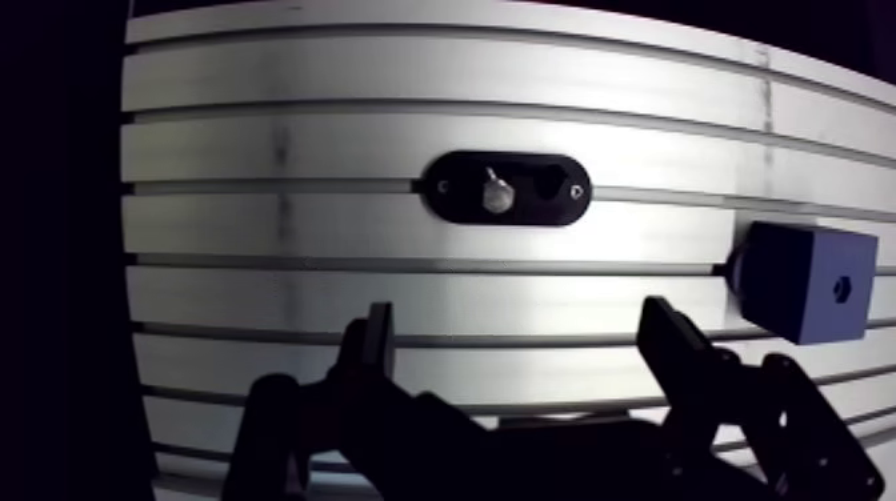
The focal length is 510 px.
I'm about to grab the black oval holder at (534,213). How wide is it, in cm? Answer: About 4.5 cm.
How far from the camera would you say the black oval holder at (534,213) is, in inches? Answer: About 12.1 in.
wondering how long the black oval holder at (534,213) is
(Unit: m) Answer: About 0.114 m.
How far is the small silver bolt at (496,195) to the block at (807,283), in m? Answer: About 0.211 m.
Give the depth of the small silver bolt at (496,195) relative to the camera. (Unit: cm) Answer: About 26.4 cm.
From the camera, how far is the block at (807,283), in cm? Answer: About 26.0 cm.
